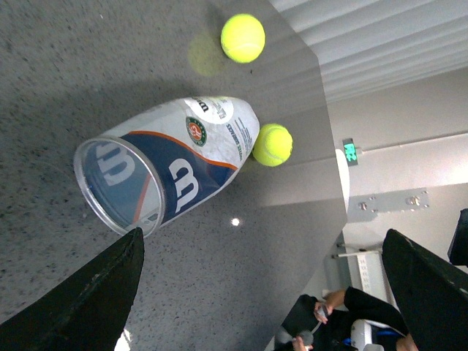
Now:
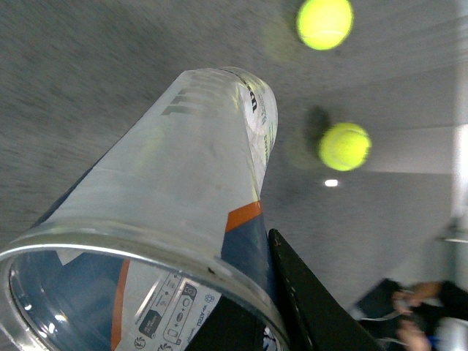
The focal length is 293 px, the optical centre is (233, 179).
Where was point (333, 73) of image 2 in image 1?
[251, 87]
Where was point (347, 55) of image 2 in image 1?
[258, 75]
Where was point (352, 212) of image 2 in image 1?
[283, 210]
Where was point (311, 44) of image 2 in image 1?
[235, 57]
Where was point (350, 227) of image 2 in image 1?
[283, 224]
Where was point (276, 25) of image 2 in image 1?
[205, 38]
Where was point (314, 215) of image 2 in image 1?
[256, 210]
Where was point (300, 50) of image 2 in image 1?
[226, 63]
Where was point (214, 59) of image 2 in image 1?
[161, 54]
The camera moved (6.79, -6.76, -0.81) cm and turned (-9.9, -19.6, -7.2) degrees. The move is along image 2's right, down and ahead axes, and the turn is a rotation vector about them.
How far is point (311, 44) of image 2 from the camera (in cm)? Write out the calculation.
In image 1: (235, 57)
Lens distortion: small
With the camera's turn undone = (235, 57) rotated by (9.9, 19.6, 7.2) degrees = (368, -12)
Parallax in x = 368 − 311 = 57 px
Pixels from centre = 368 − 233 = 135 px
Depth = (focal length × move right − pixels from centre × move ahead) / parallax = (293 × 6.79 − 135 × (-0.81)) / 57 = (1989.47 − (-109.35)) / 57 = 2098.82 / 57 = 36.8 cm
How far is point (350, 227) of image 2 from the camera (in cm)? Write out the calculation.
In image 1: (283, 224)
Lens distortion: small
With the camera's turn undone = (283, 224) rotated by (9.9, 19.6, 7.2) degrees = (392, 188)
Parallax in x = 392 − 350 = 42 px
Pixels from centre = 392 − 233 = 159 px
Depth = (focal length × move right − pixels from centre × move ahead) / parallax = (293 × 6.79 − 159 × (-0.81)) / 42 = (1989.47 − (-128.79)) / 42 = 2118.26 / 42 = 50.4 cm
